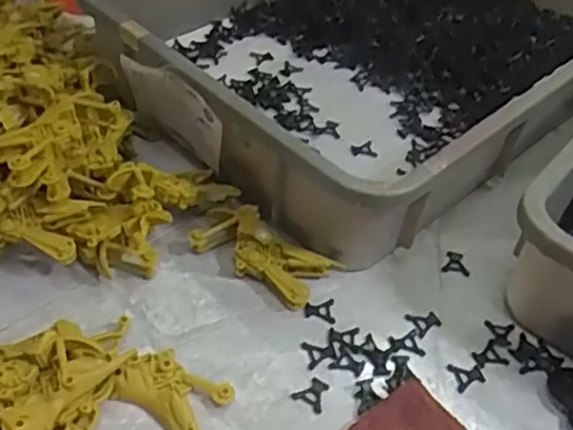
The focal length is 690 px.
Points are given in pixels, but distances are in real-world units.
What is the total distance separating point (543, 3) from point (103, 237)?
2.011 feet

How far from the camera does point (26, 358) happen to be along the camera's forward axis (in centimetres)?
39.3

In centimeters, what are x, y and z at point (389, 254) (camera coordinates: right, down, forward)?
(7.8, 3.0, 52.8)

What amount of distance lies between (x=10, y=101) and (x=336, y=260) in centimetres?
27.1

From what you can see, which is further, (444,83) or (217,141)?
(444,83)

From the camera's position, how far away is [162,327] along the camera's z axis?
1.521 ft

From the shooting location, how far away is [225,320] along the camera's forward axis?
47.3cm

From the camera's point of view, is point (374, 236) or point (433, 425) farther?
point (374, 236)

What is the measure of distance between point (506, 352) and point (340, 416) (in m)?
0.13

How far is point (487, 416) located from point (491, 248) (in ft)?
0.50

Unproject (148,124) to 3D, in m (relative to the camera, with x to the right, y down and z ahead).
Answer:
(-0.118, -0.078, 0.589)

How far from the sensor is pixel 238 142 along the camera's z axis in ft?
1.71

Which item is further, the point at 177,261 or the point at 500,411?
the point at 177,261

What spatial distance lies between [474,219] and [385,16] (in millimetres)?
283

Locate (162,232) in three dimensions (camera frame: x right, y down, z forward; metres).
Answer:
(-0.095, 0.013, 0.522)

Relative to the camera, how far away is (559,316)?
0.46m

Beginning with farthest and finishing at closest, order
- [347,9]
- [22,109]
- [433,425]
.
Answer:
1. [347,9]
2. [22,109]
3. [433,425]

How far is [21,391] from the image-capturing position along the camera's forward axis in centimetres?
38.0

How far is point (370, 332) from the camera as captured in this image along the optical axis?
0.47 meters

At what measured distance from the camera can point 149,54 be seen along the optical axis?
1.817ft

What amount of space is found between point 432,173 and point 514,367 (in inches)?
5.62

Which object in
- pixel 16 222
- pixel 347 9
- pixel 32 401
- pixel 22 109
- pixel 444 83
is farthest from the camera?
pixel 347 9

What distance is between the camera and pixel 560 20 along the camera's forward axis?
0.80 metres
